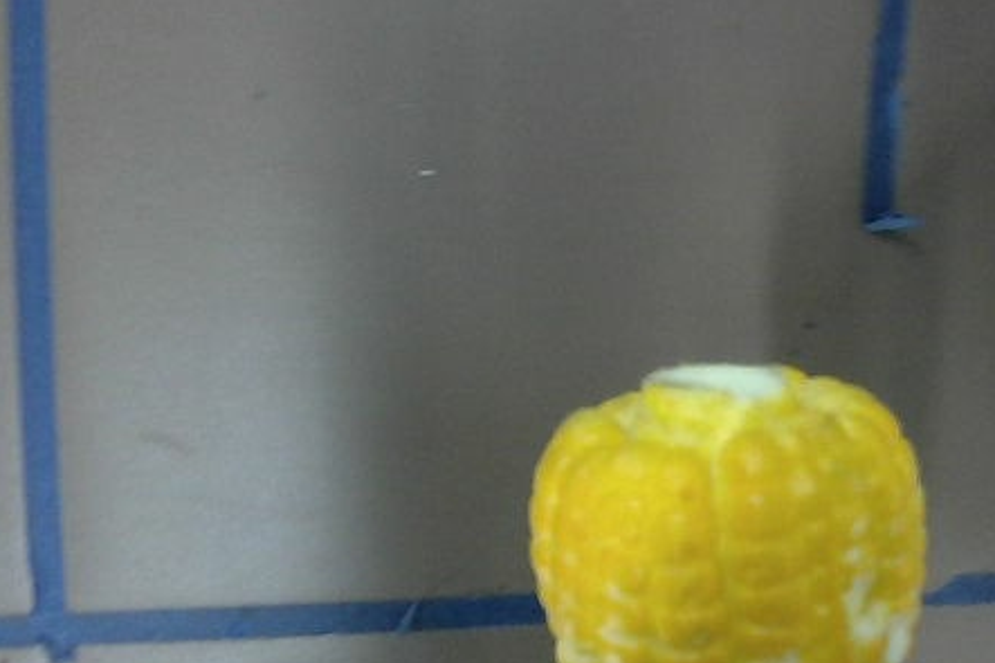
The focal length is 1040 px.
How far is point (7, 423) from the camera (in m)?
0.304
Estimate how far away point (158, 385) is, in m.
0.307
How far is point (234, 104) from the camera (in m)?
0.299
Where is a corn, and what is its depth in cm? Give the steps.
Location: (731, 538)
Endpoints: (551, 628), (913, 628)
Size in pixels = 913 − 551 = 362 px
Real size ≈ 4.9 cm
Depth = focal length × real size ÷ size in pixels = 1040 × 4.9 ÷ 362 = 14.1 cm
